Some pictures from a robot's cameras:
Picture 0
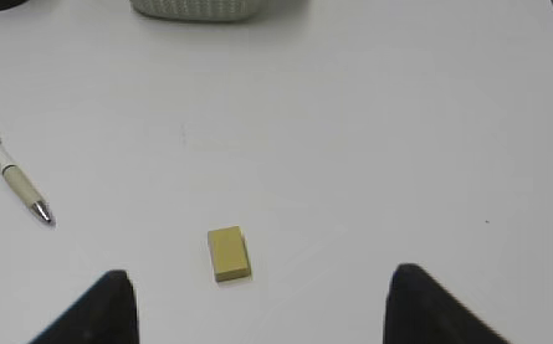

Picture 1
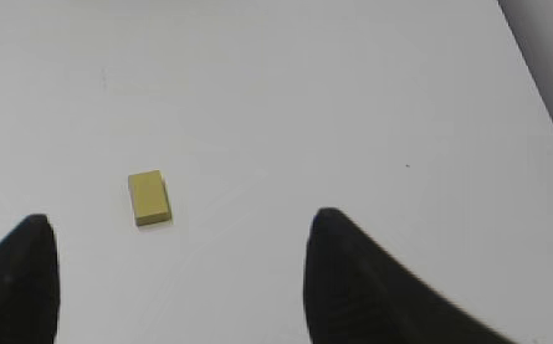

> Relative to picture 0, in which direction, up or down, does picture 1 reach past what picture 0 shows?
down
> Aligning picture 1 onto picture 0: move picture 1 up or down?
down
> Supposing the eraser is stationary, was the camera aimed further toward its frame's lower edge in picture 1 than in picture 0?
yes
